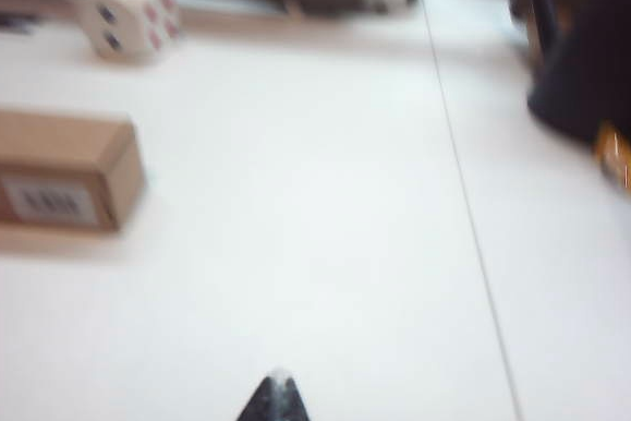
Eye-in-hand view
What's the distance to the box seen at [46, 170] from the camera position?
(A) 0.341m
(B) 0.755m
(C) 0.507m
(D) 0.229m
A
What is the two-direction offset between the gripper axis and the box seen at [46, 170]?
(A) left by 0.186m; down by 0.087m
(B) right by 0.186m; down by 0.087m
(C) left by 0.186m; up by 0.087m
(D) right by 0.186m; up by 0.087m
A
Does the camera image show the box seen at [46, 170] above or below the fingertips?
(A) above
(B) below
A
